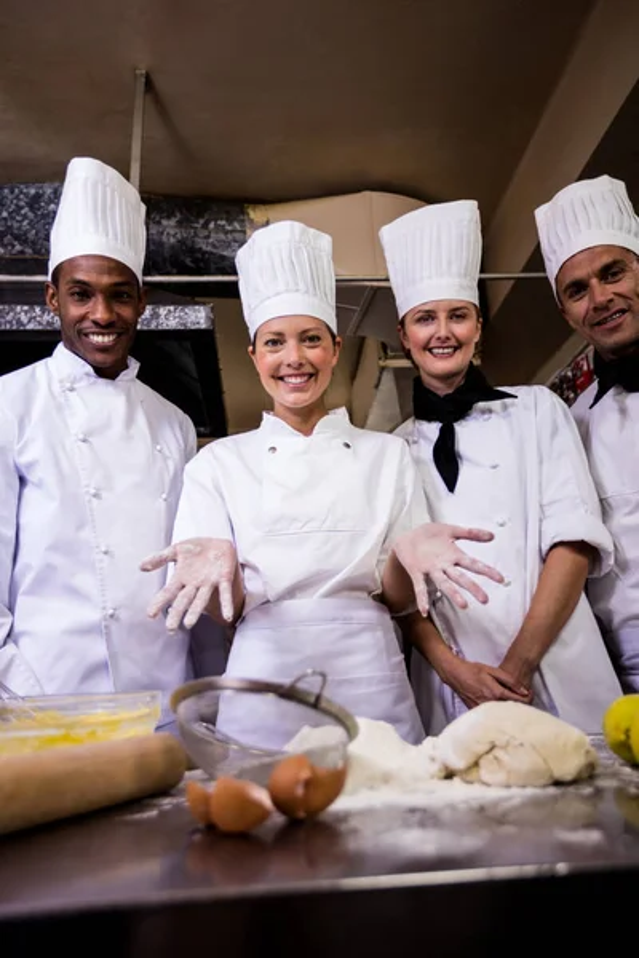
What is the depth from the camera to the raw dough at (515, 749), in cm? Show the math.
Opposite edges: (433, 751), (595, 751)
Physical size parallel to the image plane ≈ 16.8 cm
Apparent size = 595 - 433 = 162 px
Focal length ≈ 770 px
Depth = focal length × physical size / apparent size = 770 × 16.8 / 162 = 79.9 cm
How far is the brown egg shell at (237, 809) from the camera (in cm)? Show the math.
Opposite edges: (208, 806), (273, 806)
Physical size parallel to the image plane ≈ 4.9 cm
Apparent size = 273 - 208 = 65 px
Depth = focal length × physical size / apparent size = 770 × 4.9 / 65 = 58.0 cm
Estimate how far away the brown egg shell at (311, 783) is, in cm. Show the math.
Opposite edges: (267, 786), (344, 786)
Physical size parallel to the image plane ≈ 6.1 cm
Apparent size = 344 - 267 = 77 px
Depth = focal length × physical size / apparent size = 770 × 6.1 / 77 = 61.0 cm
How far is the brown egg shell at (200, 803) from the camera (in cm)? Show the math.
Opposite edges: (197, 781), (198, 824)
Physical size parallel to the image plane ≈ 3.4 cm
Apparent size = √((198 - 197)² + (824 - 781)²) = 43 px
Depth = focal length × physical size / apparent size = 770 × 3.4 / 43 = 60.9 cm
